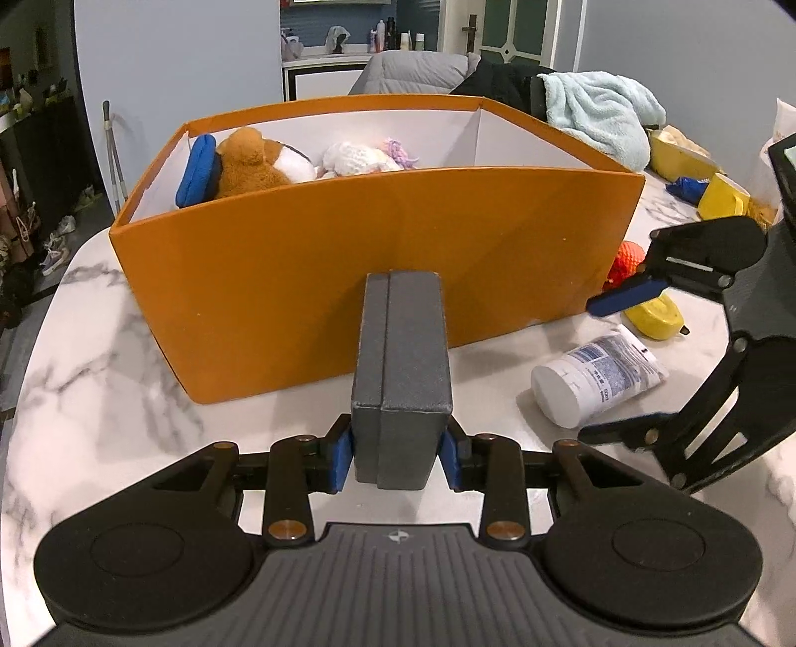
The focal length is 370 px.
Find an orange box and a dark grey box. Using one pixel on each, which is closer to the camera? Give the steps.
Orange box: at (249, 288), depth ≈ 15.3 cm
Dark grey box: at (402, 398), depth ≈ 11.2 cm
Comparison: 11.2 < 15.3
Answer: dark grey box
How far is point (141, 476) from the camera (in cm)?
15.9
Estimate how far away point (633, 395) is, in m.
0.198
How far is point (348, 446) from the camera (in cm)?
12.4
